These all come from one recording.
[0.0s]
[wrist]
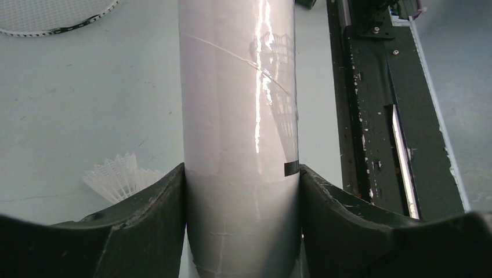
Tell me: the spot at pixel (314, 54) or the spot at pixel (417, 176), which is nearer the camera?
The spot at pixel (417, 176) is the nearer one.
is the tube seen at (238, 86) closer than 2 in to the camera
no
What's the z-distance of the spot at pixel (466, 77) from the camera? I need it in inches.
Close to 16 in.
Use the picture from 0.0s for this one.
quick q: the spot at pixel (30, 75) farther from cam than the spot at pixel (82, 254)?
yes
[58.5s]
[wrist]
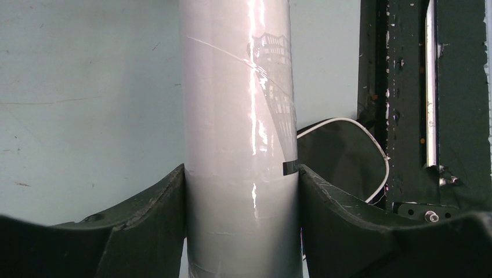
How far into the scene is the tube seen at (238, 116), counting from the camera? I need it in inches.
4 in or so.
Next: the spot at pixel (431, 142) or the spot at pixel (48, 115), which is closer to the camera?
The spot at pixel (431, 142) is closer.
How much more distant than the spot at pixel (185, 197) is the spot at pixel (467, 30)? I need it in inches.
My estimate is 8 in.
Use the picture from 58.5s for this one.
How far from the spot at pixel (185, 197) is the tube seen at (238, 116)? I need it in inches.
Looks like 2 in.
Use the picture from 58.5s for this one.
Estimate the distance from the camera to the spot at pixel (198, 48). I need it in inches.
It's roughly 4 in from the lens.
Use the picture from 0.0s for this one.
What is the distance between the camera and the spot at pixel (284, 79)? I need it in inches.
Around 4 in.
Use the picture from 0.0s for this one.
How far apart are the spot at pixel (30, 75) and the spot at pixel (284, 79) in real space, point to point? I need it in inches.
About 18 in.
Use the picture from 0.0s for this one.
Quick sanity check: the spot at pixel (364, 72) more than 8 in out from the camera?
yes
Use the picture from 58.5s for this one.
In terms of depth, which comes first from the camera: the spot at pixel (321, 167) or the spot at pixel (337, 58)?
Should be the spot at pixel (321, 167).
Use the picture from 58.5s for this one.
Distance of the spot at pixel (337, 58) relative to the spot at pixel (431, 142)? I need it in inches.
My estimate is 6 in.
